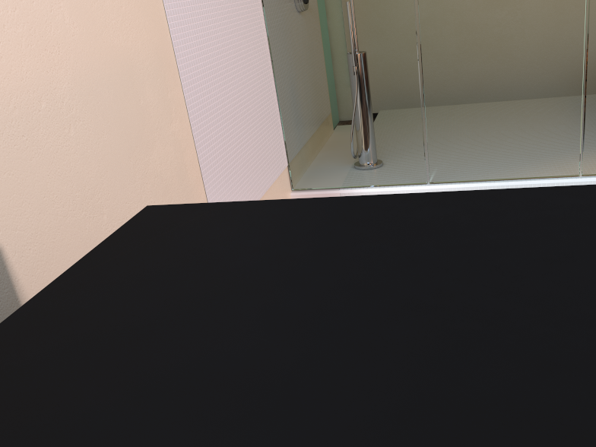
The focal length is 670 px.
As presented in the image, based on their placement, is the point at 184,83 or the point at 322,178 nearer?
the point at 184,83

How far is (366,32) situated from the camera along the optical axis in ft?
9.77

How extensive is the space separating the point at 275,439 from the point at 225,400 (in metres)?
0.08

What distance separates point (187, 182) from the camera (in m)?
2.12

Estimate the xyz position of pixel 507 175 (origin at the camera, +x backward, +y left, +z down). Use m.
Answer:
(-3.09, -0.97, -0.22)

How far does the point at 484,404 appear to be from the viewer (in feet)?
1.75

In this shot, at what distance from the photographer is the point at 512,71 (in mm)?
2908

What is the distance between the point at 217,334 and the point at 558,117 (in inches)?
103

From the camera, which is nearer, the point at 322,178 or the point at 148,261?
the point at 148,261

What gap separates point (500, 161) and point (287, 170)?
3.30 feet

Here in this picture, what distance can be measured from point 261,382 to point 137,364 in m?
0.14

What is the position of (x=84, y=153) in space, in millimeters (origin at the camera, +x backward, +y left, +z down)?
(-1560, 490, -161)

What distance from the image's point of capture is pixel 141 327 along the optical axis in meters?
0.73

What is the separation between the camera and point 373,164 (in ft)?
10.5

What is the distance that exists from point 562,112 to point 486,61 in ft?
1.30

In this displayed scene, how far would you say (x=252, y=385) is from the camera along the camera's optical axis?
0.60m

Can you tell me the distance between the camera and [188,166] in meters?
2.14

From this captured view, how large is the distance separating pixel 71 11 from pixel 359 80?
1.71 m

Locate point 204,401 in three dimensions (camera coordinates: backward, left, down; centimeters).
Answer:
(-59, 8, 16)

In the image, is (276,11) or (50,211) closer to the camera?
(50,211)

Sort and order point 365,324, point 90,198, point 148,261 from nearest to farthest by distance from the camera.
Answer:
1. point 365,324
2. point 148,261
3. point 90,198

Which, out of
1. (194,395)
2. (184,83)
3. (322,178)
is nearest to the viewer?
(194,395)

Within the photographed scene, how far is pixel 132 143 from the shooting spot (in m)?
1.79
